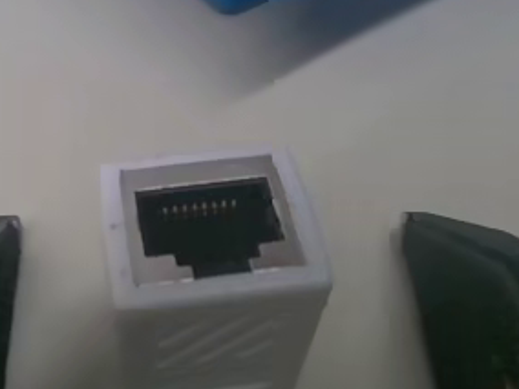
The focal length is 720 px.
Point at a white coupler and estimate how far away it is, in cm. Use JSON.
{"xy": [214, 282], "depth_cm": 7.6}
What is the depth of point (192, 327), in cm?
7.7
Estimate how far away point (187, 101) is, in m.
0.126
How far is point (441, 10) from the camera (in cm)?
14.3
